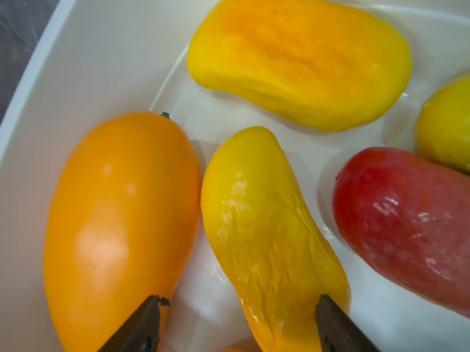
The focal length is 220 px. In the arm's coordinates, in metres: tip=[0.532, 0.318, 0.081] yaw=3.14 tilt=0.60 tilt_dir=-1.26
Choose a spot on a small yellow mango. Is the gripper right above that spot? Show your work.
Small yellow mango: pixel (271, 247)
Spot straight below the gripper: (244, 296)
Offset right in the picture ≈ 0.013 m
Offset up in the picture ≈ 0.022 m
Picture right, in the arm's axes = (cos(yaw), sin(yaw)) = (cos(3.14), sin(3.14)) = (-1.000, 0.002)
Picture up, in the arm's axes = (-sin(yaw), cos(yaw)) = (-0.002, -1.000)
Move = offset right · picture right + offset up · picture up = 0.013 · (-1.000, 0.002) + 0.022 · (-0.002, -1.000) = (-0.013, -0.022) m
New position = tip + move = (0.532, 0.318) + (-0.013, -0.022) = (0.519, 0.296) m
Distance to move = √((-0.013)² + (-0.022)²) = 0.026 m
Lined up (within 0.02 m)? 0.026 ≥ 0.02, so no
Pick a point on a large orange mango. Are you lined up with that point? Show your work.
Large orange mango: pixel (119, 227)
Spot straight below the gripper: (244, 296)
Offset right in the picture ≈ -0.060 m
Offset up in the picture ≈ 0.030 m
Picture right, in the arm's axes = (cos(yaw), sin(yaw)) = (cos(3.14), sin(3.14)) = (-1.000, 0.002)
Picture up, in the arm's axes = (-sin(yaw), cos(yaw)) = (-0.002, -1.000)
Move = offset right · picture right + offset up · picture up = -0.060 · (-1.000, 0.002) + 0.030 · (-0.002, -1.000) = (0.060, -0.030) m
New position = tip + move = (0.532, 0.318) + (0.060, -0.030) = (0.592, 0.288) m
Distance to move = √(0.060² + (-0.030)²) = 0.067 m
Lined up (within 0.02 m)? 0.067 ≥ 0.02, so no
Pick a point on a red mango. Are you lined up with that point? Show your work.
Red mango: pixel (442, 245)
Spot straight below the gripper: (244, 296)
Offset right in the picture ≈ 0.084 m
Offset up in the picture ≈ 0.026 m
Picture right, in the arm's axes = (cos(yaw), sin(yaw)) = (cos(3.14), sin(3.14)) = (-1.000, 0.002)
Picture up, in the arm's axes = (-sin(yaw), cos(yaw)) = (-0.002, -1.000)
Move = offset right · picture right + offset up · picture up = 0.084 · (-1.000, 0.002) + 0.026 · (-0.002, -1.000) = (-0.084, -0.026) m
New position = tip + move = (0.532, 0.318) + (-0.084, -0.026) = (0.448, 0.292) m
Distance to move = √((-0.084)² + (-0.026)²) = 0.088 m
Lined up (within 0.02 m)? 0.088 ≥ 0.02, so no
